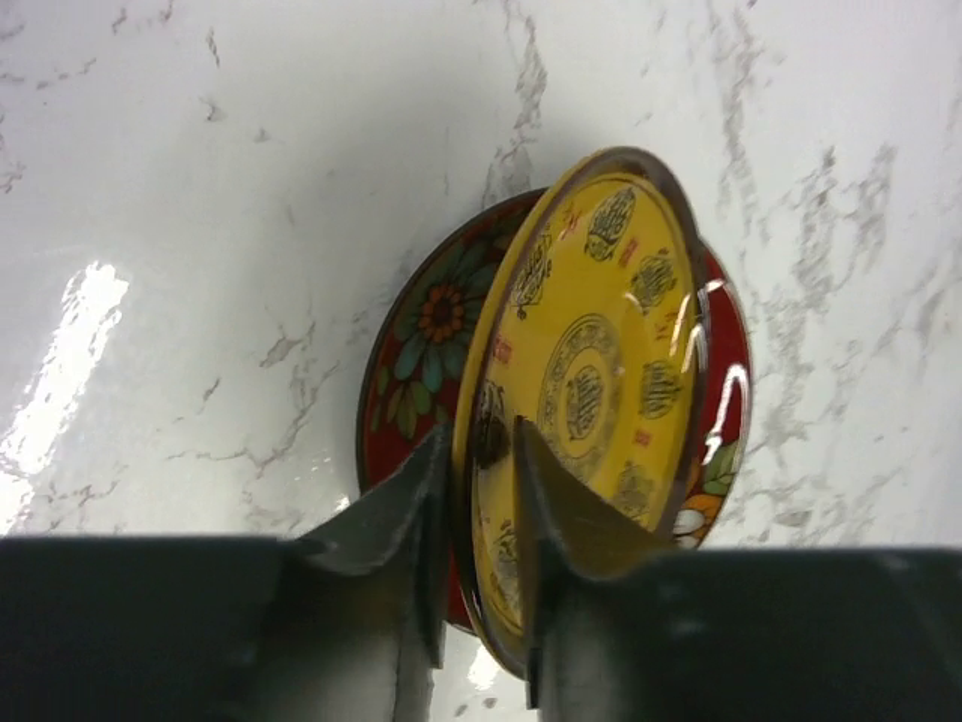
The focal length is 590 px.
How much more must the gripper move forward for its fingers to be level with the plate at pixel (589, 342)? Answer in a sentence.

Along where the gripper points, the separation between its tips and the plate at pixel (589, 342) is 4.1cm.

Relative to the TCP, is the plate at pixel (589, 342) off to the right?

Yes

